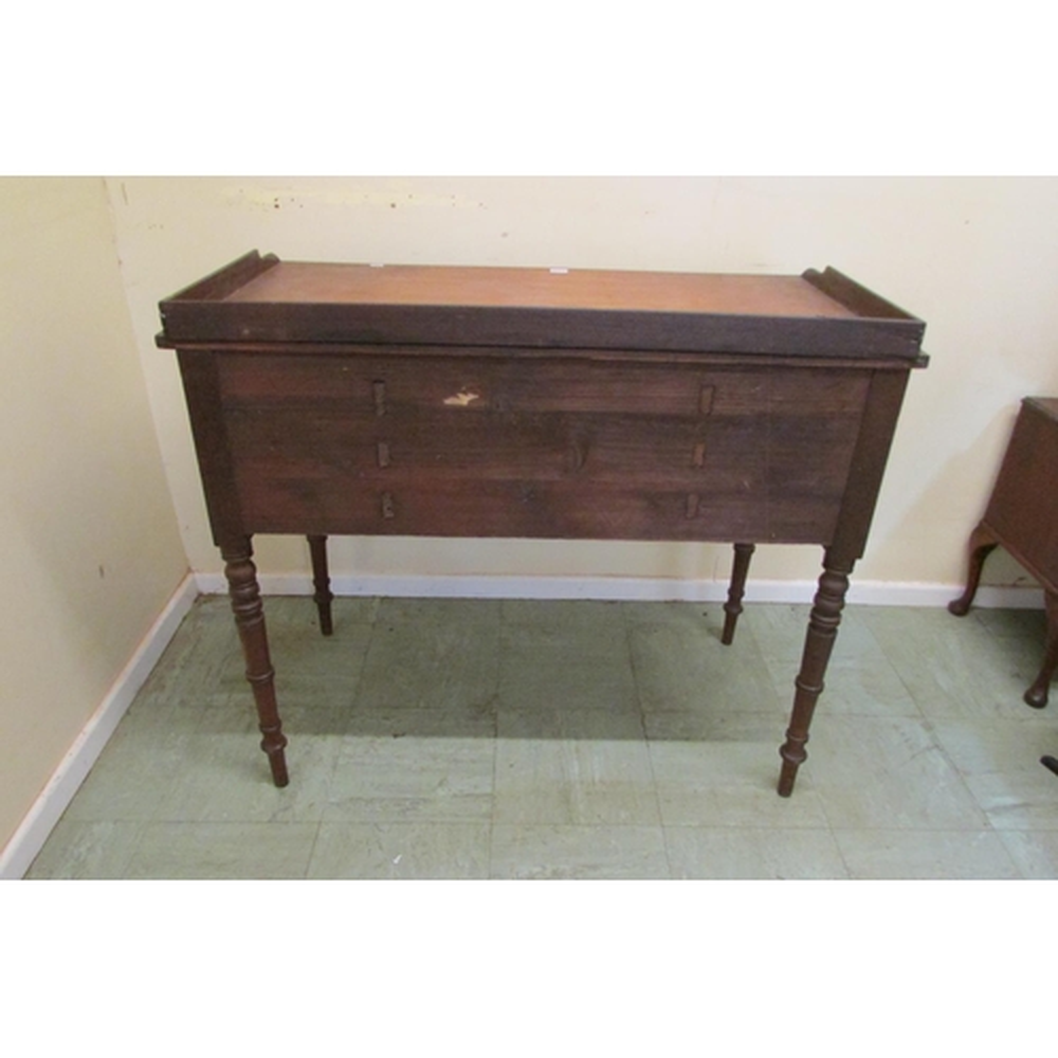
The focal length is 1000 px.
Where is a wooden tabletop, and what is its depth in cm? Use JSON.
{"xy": [538, 290], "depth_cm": 155.2}
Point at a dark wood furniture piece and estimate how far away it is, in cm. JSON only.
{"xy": [540, 417], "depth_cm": 138.8}
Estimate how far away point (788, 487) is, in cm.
142.6
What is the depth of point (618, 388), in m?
1.37
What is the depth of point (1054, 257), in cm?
187.2
